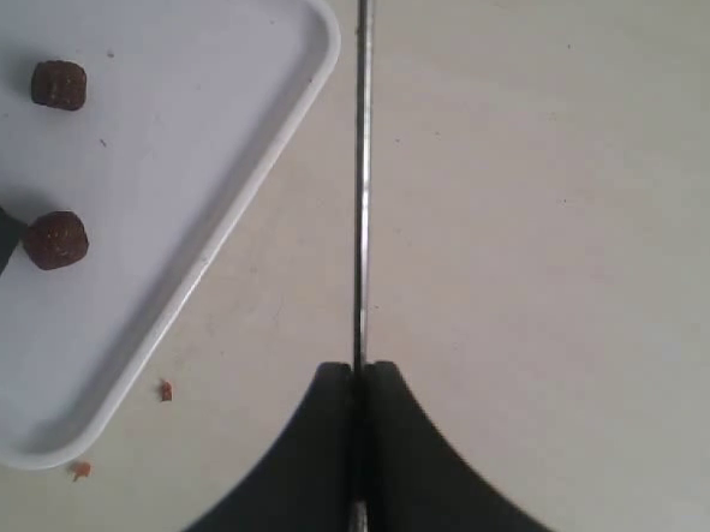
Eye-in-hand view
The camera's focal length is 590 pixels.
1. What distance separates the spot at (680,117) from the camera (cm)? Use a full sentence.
From the viewpoint of this photo, the spot at (680,117) is 31.2 cm away.
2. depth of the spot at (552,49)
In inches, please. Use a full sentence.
The spot at (552,49) is at a depth of 12.4 in.
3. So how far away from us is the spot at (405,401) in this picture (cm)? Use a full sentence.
Looking through the camera, the spot at (405,401) is about 9.9 cm away.
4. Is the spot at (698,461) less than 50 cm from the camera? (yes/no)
Yes
